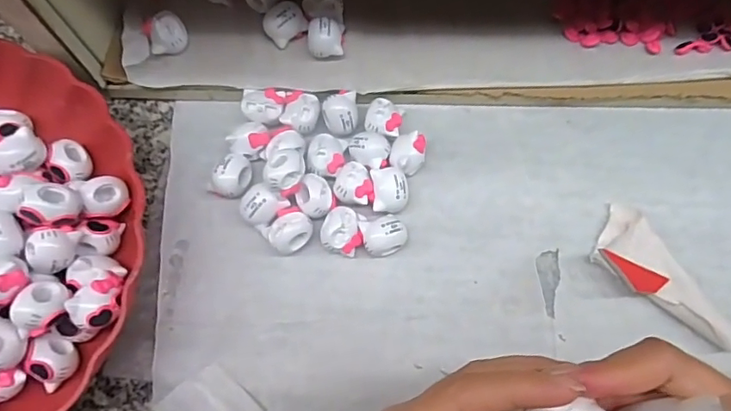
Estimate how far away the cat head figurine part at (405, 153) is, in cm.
32.0
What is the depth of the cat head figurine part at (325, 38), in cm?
33.0
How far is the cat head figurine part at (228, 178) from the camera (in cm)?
30.8
